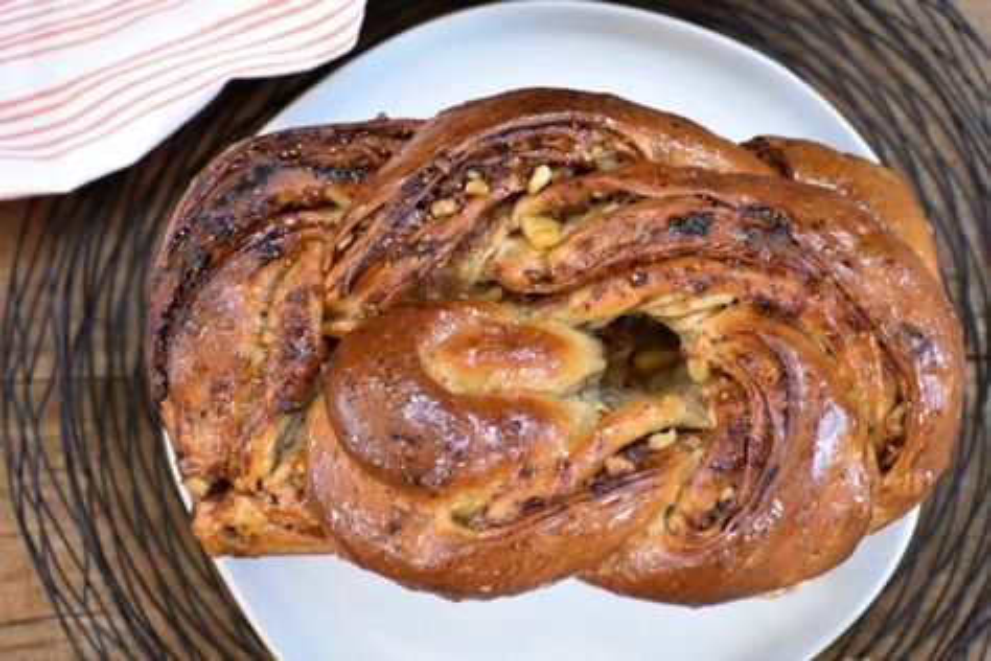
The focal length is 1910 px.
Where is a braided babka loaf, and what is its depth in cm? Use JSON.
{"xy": [555, 348], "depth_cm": 56.4}
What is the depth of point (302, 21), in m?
0.70
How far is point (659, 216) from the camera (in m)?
0.56
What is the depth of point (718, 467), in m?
0.56
